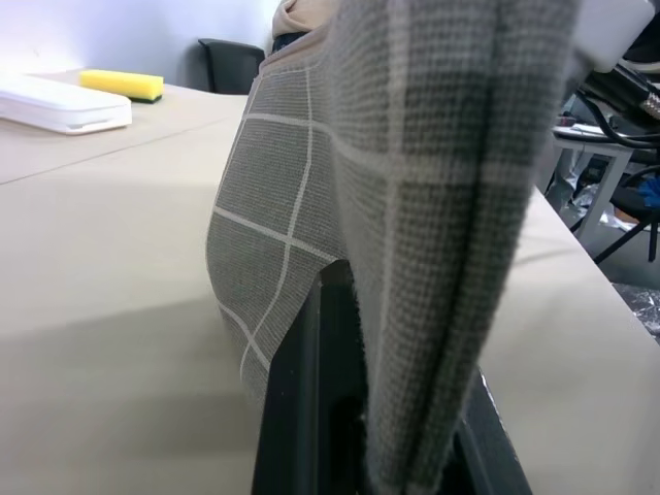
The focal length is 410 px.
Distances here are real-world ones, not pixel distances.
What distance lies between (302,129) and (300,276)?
0.041 meters

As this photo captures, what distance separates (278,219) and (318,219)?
0.016 metres

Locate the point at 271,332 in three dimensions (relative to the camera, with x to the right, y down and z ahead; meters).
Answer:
(-0.016, 0.023, 0.114)

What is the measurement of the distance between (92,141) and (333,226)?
1.290ft

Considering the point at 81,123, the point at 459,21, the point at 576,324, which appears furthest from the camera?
the point at 81,123

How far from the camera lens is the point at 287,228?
4.47 inches

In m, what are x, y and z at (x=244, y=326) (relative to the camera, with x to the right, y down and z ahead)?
(-0.026, 0.024, 0.127)

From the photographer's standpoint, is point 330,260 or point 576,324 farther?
point 576,324

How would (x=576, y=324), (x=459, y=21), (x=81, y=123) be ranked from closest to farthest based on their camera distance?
(x=459, y=21)
(x=576, y=324)
(x=81, y=123)

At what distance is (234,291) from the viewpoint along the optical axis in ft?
0.429

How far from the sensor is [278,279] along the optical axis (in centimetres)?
11.4

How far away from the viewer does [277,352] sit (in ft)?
0.224

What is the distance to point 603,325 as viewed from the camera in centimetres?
24.1

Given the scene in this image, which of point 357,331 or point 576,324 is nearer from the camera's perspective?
point 357,331

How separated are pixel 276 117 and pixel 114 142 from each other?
35.3 centimetres

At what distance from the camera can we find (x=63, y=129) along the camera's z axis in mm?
406

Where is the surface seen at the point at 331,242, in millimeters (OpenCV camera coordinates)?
(1, -2, 100)

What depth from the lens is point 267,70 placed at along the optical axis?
13.5 centimetres

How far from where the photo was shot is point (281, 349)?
0.068 metres

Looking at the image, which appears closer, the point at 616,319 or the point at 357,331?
the point at 357,331

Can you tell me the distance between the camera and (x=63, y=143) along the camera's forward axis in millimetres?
381

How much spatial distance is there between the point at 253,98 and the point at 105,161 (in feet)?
0.905

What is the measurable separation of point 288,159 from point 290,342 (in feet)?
0.214
